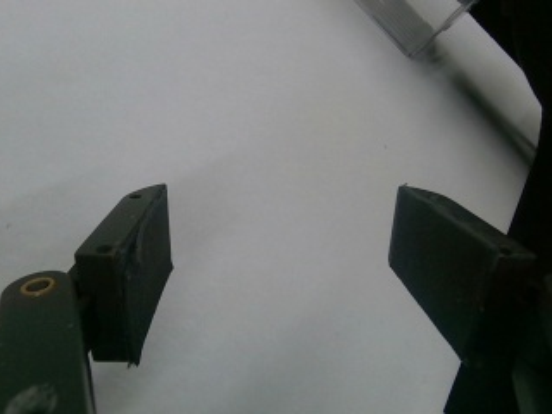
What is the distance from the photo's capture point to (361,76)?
0.977 ft

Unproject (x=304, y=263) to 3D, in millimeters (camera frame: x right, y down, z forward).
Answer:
(14, 28, 189)

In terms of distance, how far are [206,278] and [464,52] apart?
42.1 cm

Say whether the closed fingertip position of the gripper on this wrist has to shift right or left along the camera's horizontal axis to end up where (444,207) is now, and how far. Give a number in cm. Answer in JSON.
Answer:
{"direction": "right", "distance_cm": 4.1}

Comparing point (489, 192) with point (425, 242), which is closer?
point (425, 242)

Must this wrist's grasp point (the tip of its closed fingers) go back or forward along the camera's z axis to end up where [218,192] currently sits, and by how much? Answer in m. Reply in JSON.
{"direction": "forward", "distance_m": 0.068}

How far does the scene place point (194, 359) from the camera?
141 millimetres

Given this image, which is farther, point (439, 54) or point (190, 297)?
point (439, 54)

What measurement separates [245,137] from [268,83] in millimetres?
50

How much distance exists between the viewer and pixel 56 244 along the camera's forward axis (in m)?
0.131

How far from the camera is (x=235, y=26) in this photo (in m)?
0.243

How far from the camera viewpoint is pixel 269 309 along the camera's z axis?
0.168 metres

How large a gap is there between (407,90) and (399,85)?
0.033 ft

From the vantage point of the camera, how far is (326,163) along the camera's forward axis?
23.1 centimetres

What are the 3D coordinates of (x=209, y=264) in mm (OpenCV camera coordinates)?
(-29, 25, 161)

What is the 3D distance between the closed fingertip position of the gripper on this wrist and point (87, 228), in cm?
7.9

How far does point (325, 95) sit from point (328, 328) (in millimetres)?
157

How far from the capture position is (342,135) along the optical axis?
0.252 meters

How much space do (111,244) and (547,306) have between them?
80 millimetres

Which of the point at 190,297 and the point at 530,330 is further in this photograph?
the point at 190,297

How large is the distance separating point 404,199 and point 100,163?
0.120 m

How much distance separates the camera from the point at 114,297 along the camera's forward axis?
2.64 inches

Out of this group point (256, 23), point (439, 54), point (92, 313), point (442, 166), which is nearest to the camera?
point (92, 313)

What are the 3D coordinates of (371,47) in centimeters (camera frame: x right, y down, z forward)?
(8.1, -13.7, 32.9)

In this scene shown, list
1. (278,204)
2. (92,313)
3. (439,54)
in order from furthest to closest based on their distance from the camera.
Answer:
(439,54) → (278,204) → (92,313)

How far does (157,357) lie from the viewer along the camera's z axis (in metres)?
0.134

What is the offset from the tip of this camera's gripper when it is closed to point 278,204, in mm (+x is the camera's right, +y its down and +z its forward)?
(1, -3, 85)
